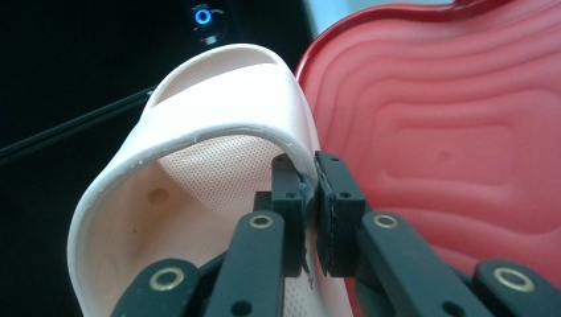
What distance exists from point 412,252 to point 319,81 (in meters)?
0.22

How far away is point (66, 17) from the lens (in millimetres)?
885

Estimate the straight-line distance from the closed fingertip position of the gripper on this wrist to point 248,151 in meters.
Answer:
0.07

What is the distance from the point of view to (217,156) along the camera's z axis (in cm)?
17.7

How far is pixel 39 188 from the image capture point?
0.88 m

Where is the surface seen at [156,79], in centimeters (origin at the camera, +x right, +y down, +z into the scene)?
(-47.3, -30.1, 110.1)

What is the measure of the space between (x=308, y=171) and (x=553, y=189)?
0.433 ft

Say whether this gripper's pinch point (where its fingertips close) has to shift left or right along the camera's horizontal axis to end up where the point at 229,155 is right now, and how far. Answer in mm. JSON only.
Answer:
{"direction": "left", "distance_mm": 40}

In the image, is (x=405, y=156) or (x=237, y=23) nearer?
(x=405, y=156)

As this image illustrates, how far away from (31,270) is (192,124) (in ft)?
3.81

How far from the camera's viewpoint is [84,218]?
0.09 m

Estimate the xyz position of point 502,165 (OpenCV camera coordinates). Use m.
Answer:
(0.120, 0.004, 0.154)

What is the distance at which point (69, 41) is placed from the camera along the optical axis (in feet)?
2.94

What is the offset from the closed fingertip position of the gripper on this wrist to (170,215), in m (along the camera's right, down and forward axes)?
(-0.071, 0.026, 0.050)

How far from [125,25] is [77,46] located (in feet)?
0.58

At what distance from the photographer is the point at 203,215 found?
16.9cm

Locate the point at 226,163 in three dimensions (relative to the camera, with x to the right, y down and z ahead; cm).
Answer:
(-3.3, 0.3, 17.7)

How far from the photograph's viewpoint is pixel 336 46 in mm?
262

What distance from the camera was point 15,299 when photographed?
0.88 m

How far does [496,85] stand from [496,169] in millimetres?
55

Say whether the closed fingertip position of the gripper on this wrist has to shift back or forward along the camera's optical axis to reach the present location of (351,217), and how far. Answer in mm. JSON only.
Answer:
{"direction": "back", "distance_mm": 36}

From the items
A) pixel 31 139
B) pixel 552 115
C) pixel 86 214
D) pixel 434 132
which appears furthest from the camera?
pixel 31 139

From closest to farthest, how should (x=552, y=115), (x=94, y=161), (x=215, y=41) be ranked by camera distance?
(x=552, y=115) < (x=94, y=161) < (x=215, y=41)

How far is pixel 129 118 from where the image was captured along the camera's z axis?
1032 mm

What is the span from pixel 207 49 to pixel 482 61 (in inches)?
48.06

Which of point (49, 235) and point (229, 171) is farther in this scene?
point (49, 235)
